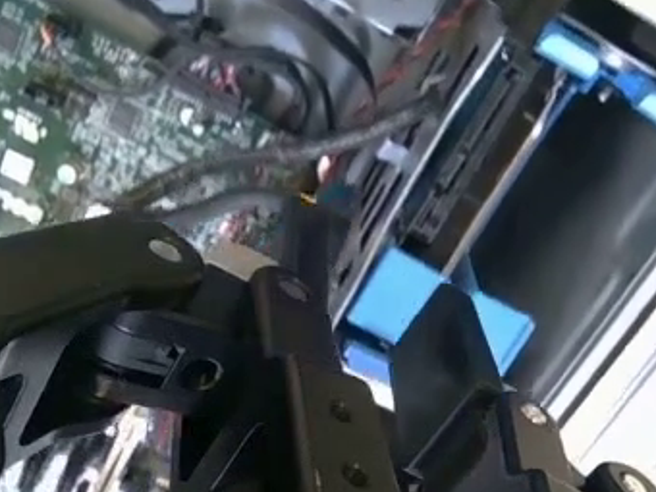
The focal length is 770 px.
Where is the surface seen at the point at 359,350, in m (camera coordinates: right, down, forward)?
(0.010, 0.032, 0.229)

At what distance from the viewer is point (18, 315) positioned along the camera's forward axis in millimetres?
86

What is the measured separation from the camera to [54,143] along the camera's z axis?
0.359 meters

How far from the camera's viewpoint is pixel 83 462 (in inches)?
16.02

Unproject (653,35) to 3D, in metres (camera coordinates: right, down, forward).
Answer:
(0.083, -0.054, 0.198)

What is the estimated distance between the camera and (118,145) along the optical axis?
357mm

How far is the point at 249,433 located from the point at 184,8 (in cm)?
28.6

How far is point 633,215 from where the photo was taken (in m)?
0.244

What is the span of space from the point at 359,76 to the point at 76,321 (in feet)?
0.898

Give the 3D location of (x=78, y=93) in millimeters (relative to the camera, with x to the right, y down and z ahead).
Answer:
(-112, -68, 352)

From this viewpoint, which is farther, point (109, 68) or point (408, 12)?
point (109, 68)

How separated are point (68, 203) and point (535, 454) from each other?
0.303 meters

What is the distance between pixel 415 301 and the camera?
227 mm

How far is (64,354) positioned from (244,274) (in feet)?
0.116

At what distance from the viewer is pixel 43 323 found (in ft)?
0.291

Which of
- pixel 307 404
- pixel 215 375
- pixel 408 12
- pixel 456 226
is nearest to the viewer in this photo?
pixel 307 404

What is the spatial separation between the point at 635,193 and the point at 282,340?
7.14 inches

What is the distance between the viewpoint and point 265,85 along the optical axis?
0.349 metres

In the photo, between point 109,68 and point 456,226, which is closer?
point 456,226

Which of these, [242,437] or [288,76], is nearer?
[242,437]

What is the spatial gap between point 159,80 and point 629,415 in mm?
293

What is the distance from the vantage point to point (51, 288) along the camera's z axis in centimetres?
9.3

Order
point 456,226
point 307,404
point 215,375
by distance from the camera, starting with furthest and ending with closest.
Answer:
1. point 456,226
2. point 215,375
3. point 307,404
